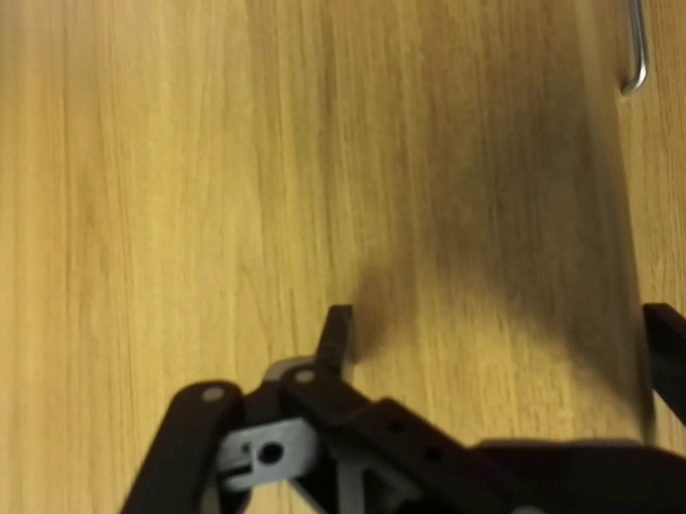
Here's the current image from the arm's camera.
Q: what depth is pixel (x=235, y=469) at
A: 11.2 cm
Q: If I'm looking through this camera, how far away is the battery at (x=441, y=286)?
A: I don't see a battery.
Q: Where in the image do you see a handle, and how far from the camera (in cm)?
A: (x=638, y=53), 32.9 cm
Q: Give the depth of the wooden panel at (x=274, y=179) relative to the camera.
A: 18.0 cm
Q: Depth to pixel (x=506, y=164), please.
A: 14.6 cm
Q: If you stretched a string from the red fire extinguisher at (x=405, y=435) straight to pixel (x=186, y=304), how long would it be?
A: The camera can't see the red fire extinguisher from here.
